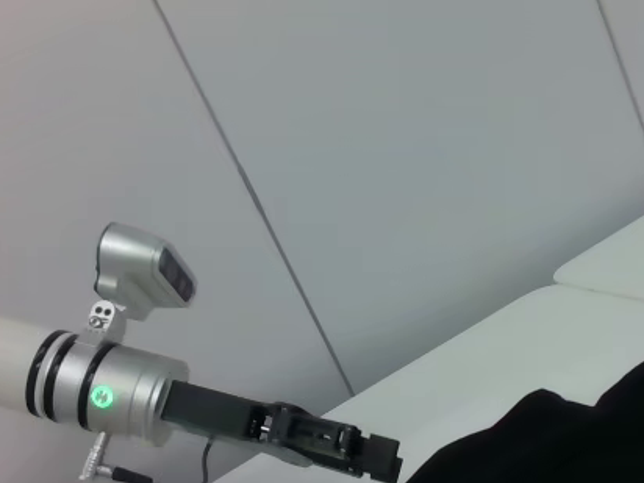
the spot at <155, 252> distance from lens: 56.8 centimeters
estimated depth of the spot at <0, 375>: 55.5 centimeters
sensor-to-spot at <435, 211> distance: 90.3 centimeters
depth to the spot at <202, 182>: 84.8 centimeters
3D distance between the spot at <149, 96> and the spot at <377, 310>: 28.5 centimeters
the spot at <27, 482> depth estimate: 83.7 centimeters
